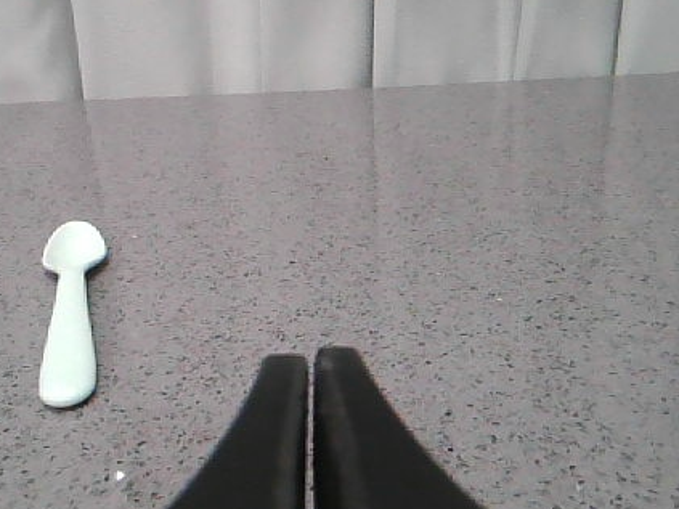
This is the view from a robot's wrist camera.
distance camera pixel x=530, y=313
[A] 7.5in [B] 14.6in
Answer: [B] 14.6in
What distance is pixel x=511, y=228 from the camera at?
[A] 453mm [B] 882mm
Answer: [A] 453mm
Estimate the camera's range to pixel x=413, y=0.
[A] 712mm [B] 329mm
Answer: [A] 712mm
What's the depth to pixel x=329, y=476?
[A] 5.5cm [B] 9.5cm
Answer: [B] 9.5cm
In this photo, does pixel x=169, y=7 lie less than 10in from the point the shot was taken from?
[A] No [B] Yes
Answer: [A] No
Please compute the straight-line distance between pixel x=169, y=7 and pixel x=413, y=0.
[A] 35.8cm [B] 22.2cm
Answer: [B] 22.2cm
